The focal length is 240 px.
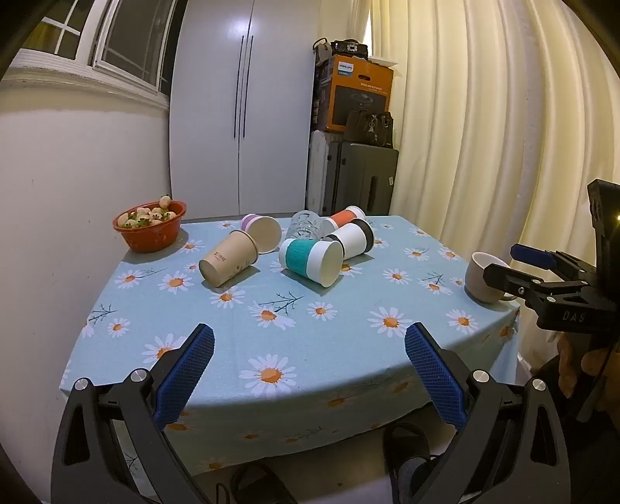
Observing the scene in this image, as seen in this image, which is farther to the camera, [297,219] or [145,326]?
[297,219]

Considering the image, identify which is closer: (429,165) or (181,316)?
(181,316)

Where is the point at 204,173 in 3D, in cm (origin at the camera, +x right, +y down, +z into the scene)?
(-74.3, -60.2, 148.2)

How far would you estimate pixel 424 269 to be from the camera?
1.529ft

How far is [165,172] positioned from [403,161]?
1.556 meters

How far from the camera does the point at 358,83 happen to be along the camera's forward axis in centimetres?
119.4

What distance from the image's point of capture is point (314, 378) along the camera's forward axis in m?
0.237

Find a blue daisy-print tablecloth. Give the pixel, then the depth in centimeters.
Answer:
(310,322), 31.6 centimeters

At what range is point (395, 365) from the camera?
0.256 m

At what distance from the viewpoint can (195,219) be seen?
1.623 m

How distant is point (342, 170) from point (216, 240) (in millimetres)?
1018

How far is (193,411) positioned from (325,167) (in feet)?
5.085

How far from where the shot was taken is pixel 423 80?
973 millimetres

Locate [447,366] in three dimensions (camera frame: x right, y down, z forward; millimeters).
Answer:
(50, 40, 71)

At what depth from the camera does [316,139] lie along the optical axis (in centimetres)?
154.7

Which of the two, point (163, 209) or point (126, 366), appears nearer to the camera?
point (126, 366)

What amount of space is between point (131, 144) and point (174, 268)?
2.997 ft

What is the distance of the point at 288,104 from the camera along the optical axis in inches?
55.53
